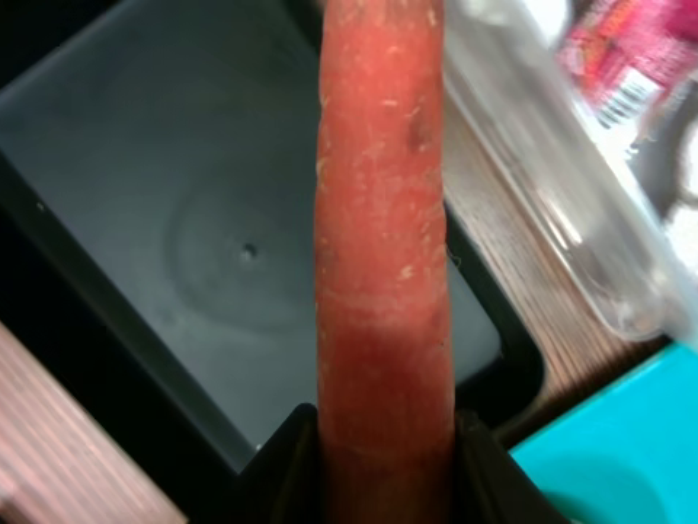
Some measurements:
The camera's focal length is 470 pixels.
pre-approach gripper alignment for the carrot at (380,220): 0.0 in to the left; 1.8 in up
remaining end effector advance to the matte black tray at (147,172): 5.9 in
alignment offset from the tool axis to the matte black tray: 4.5 in to the left; 0.5 in up
